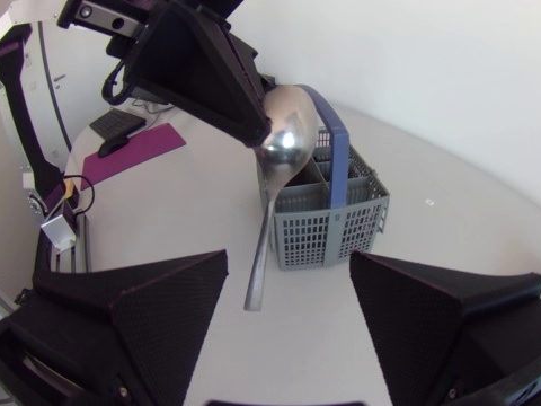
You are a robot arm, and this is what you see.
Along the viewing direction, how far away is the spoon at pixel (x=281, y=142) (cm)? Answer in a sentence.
The depth of the spoon at pixel (x=281, y=142) is 10.4 cm.

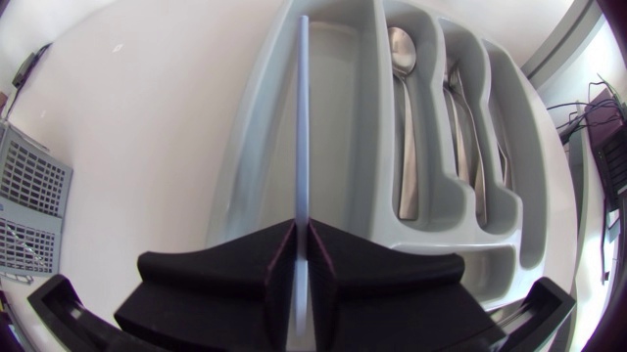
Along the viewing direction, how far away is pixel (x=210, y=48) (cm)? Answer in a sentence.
The depth of pixel (x=210, y=48) is 21.3 cm.

